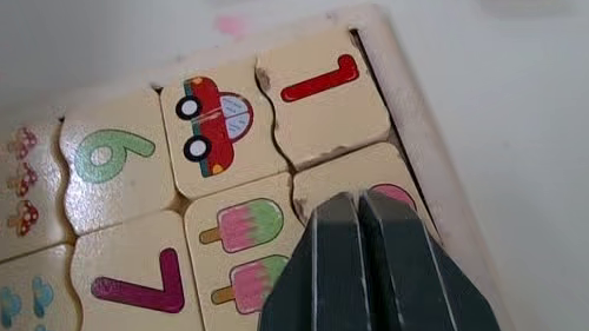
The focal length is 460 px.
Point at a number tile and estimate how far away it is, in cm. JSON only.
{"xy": [113, 143], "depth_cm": 12.0}
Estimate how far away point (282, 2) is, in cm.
13.3
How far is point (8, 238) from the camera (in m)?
0.115
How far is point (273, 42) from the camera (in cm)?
12.6
